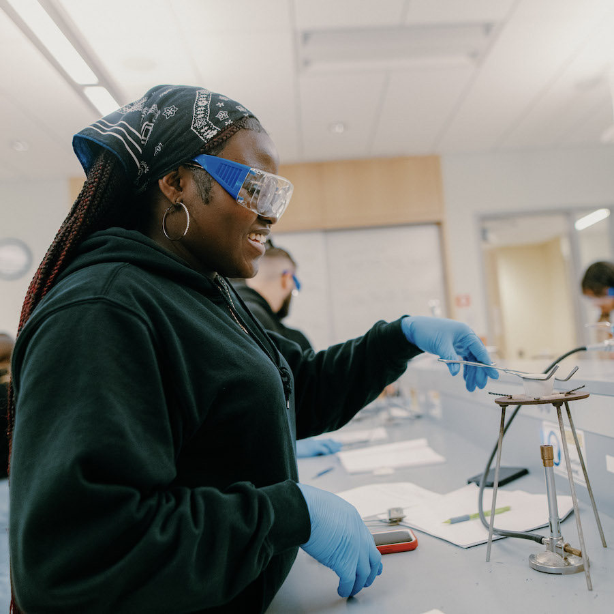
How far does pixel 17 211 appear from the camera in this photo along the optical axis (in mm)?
4703

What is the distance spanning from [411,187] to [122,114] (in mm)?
4246

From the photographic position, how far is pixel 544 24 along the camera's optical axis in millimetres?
2908

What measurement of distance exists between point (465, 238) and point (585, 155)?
148 centimetres

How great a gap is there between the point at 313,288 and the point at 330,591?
13.2 ft

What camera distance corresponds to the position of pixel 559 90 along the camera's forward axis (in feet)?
12.2

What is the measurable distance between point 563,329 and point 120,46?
22.3 feet

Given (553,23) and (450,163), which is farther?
(450,163)

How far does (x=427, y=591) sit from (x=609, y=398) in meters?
0.56

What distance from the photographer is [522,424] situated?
137cm

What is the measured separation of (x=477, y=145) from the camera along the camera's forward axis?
4.69 m

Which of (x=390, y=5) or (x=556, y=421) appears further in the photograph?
(x=390, y=5)

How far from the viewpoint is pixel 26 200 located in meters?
4.71

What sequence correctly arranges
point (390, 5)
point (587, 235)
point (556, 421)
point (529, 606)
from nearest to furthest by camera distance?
1. point (529, 606)
2. point (556, 421)
3. point (390, 5)
4. point (587, 235)

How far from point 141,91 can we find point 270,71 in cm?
86

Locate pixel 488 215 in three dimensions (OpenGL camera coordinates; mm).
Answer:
(1774, 894, -4855)

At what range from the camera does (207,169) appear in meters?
0.81

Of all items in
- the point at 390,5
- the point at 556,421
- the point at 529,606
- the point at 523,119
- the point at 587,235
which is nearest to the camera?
the point at 529,606

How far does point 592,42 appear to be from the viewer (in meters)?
3.11

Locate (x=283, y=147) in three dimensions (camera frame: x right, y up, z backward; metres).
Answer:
(-0.20, 1.39, -4.36)

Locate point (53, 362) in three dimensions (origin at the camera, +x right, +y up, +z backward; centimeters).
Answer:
(-27, -6, -52)

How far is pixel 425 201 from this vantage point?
15.7ft

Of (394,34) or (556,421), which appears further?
(394,34)
